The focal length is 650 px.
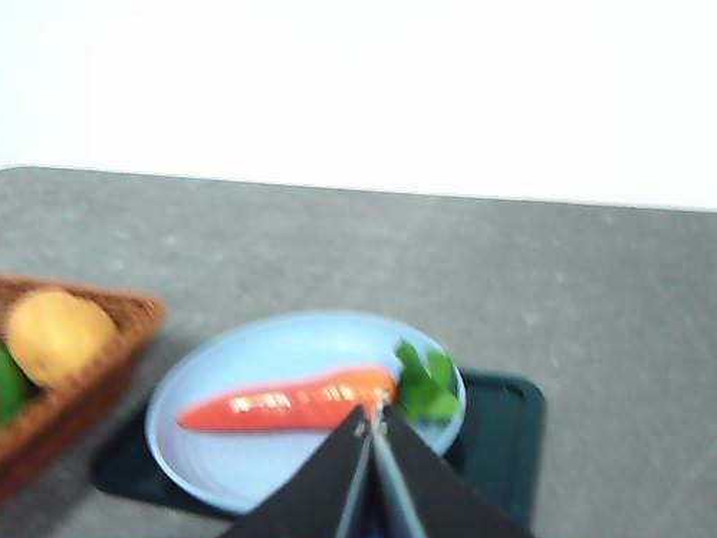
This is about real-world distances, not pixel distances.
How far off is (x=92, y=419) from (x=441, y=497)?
1.328 feet

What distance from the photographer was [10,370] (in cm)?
44.7

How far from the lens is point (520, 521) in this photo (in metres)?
0.345

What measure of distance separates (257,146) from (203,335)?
384 mm

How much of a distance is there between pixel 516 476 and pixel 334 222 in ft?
1.391

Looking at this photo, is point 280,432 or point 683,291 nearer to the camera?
point 280,432

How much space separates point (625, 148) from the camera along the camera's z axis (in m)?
0.713

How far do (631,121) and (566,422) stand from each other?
1.335 feet

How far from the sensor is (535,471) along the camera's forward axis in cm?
38.6

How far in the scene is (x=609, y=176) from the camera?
2.403 ft

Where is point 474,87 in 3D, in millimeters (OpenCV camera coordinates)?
(131, -204, 735)

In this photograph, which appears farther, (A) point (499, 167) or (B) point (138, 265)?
(A) point (499, 167)

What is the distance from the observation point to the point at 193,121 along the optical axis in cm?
87.7

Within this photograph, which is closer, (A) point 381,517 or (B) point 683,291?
(A) point 381,517

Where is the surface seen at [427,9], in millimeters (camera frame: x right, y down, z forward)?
(75, -281, 715)

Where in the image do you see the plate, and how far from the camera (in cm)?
(203, 456), 40.2 cm

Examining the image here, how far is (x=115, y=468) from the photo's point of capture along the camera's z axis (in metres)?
0.403

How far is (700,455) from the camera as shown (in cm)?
39.1
